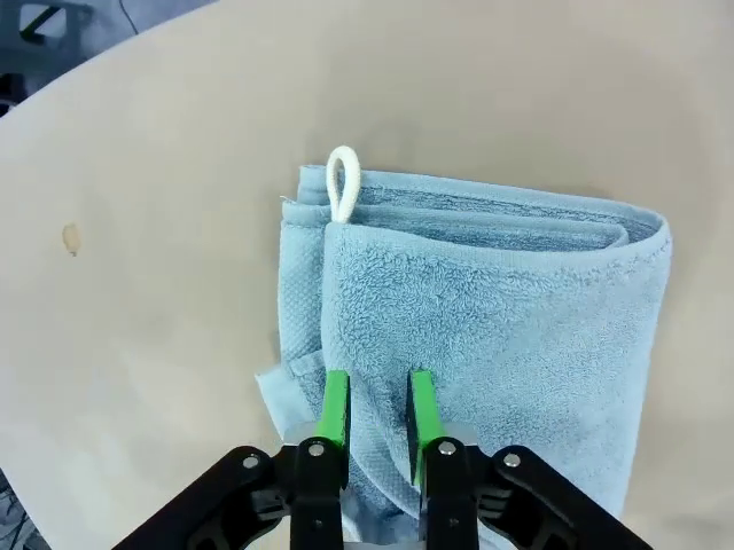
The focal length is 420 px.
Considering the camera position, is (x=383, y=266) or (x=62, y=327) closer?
(x=383, y=266)

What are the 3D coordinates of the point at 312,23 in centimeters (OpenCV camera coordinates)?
(-2.5, -11.7, 16.0)

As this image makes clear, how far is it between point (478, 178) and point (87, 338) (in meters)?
0.245

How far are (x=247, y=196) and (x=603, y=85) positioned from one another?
0.566 ft

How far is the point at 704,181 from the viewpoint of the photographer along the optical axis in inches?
6.03

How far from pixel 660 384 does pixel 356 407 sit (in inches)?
6.54

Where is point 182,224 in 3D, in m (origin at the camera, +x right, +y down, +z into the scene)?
(-0.093, -0.030, 0.192)

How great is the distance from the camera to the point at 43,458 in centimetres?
26.9

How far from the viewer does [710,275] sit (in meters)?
0.164

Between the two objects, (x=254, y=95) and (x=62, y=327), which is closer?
(x=254, y=95)

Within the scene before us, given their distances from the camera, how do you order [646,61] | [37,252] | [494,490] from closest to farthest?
[494,490]
[646,61]
[37,252]

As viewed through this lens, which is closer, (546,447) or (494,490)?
(494,490)

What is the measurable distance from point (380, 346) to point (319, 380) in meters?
0.047

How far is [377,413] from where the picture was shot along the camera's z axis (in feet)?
0.521

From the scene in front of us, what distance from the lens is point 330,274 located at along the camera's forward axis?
0.503ft

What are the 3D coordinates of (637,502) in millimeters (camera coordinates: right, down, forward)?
(177, 144, 206)

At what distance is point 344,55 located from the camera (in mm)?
162

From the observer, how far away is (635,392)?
0.163 meters

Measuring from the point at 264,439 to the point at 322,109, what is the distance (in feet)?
0.580

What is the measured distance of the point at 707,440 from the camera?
0.188m

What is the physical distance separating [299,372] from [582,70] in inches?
7.40

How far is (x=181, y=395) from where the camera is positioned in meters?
0.220

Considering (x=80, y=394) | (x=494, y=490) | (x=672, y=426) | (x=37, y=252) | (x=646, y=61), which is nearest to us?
(x=494, y=490)
